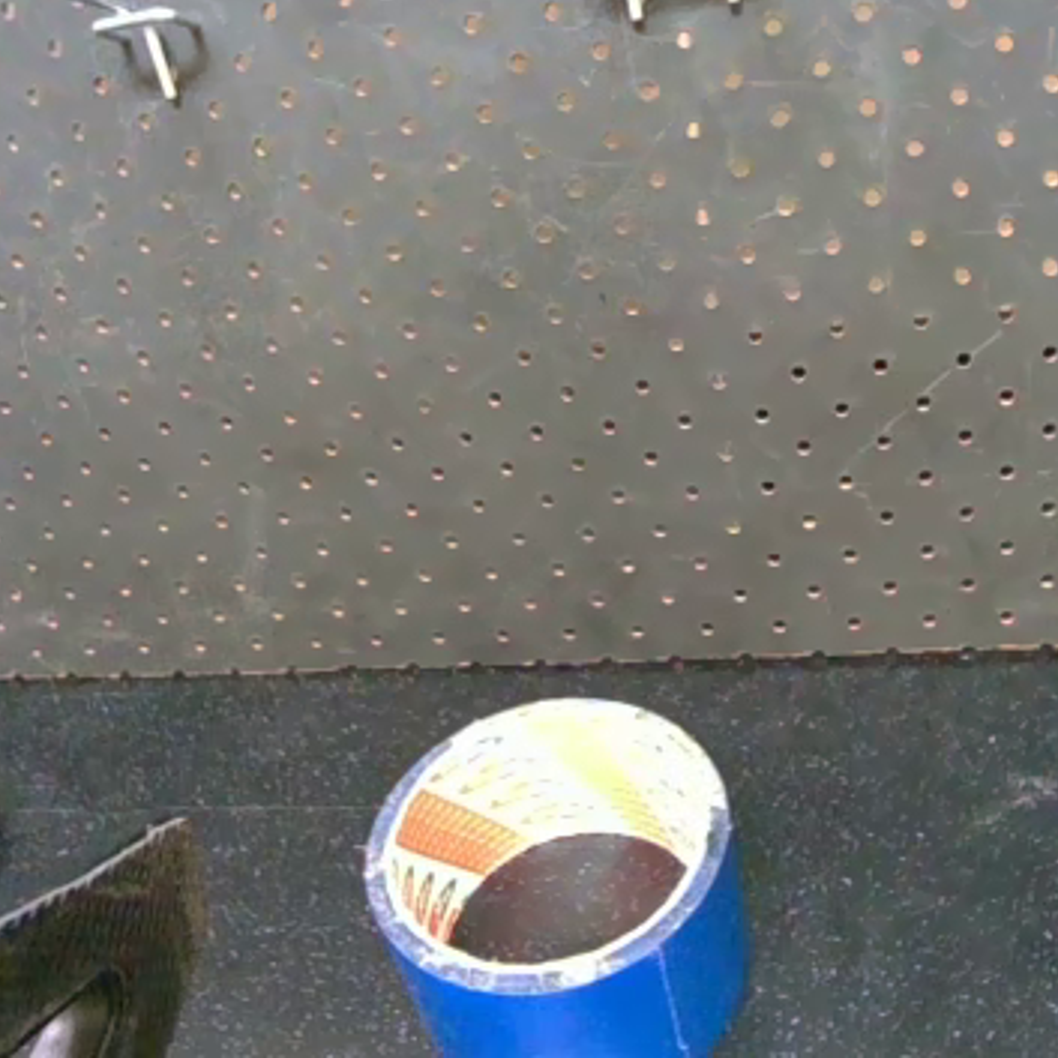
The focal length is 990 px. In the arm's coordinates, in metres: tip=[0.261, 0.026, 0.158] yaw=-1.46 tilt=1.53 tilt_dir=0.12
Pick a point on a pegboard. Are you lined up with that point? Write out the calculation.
Pegboard: at (900, 373)
Going straight down, the gripper lands: below the picture
Gap right in the picture ≈ 0.067 m
Gap up in the picture ≈ 0.219 m
Picture right, in the arm's axes = (cos(yaw), sin(yaw)) = (cos(-1.46), sin(-1.46)) = (0.111, -0.994)
Picture up, in the arm's axes = (-sin(yaw), cos(yaw)) = (0.994, 0.111)
Move = gap right * picture right + gap up * picture up = 0.067 * (0.111, -0.994) + 0.219 * (0.994, 0.111) = (0.225, -0.042) m
Goal = tip + move = (0.261, 0.026) + (0.225, -0.042) = (0.486, -0.016) m
Distance to move = sqrt(0.225^2 + (-0.042)^2) = 0.229 m
Lined up (within 0.02 m)? 0.229 >= 0.02, so no
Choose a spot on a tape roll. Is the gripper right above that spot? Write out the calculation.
Tape roll: at (561, 882)
Going straight down, the gripper lands: below the picture
Gap right in the picture ≈ -0.051 m
Gap up in the picture ≈ 0.123 m
Picture right, in the arm's axes = (cos(yaw), sin(yaw)) = (cos(-1.46), sin(-1.46)) = (0.111, -0.994)
Picture up, in the arm's axes = (-sin(yaw), cos(yaw)) = (0.994, 0.111)
Move = gap right * picture right + gap up * picture up = -0.051 * (0.111, -0.994) + 0.123 * (0.994, 0.111) = (0.117, 0.064) m
Goal = tip + move = (0.261, 0.026) + (0.117, 0.064) = (0.378, 0.090) m
Distance to move = sqrt(0.117^2 + 0.064^2) = 0.133 m
Lined up (within 0.02 m)? 0.133 >= 0.02, so no
